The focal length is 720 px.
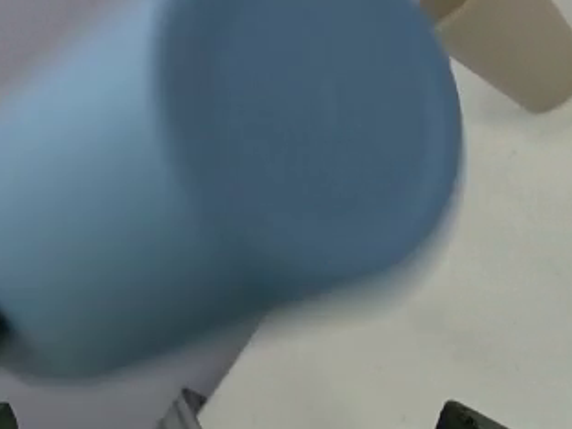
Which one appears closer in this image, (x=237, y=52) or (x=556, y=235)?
(x=237, y=52)

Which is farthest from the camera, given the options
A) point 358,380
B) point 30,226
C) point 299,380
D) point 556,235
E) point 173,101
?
point 299,380

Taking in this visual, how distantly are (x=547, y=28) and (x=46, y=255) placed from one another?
0.52m

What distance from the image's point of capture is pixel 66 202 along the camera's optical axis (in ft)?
0.41

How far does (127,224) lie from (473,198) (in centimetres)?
53.1

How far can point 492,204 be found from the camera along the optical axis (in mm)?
593

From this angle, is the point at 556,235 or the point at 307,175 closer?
the point at 307,175

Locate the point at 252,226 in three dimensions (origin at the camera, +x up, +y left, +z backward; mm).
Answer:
(-2, 5, -113)

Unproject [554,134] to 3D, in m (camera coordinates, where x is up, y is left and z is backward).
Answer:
(0.059, -0.205, -0.583)

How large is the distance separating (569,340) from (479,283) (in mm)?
101

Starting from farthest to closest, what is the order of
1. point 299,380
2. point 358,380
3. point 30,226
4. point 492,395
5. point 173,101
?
point 299,380, point 358,380, point 492,395, point 30,226, point 173,101

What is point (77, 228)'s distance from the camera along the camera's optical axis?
12.5cm

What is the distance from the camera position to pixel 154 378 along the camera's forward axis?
2.647ft

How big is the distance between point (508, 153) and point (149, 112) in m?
0.54

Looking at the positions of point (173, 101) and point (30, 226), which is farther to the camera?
point (30, 226)

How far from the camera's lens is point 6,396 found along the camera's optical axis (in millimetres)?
751

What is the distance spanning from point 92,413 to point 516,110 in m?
0.54

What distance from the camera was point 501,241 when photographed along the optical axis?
56.2 centimetres

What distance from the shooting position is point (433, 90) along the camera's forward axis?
136mm

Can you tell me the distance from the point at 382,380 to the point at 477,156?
8.28 inches

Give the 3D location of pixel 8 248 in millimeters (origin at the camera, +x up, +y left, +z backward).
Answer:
(-7, 56, -142)

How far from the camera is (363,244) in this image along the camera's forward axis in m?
0.12

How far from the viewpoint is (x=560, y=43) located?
58.1cm
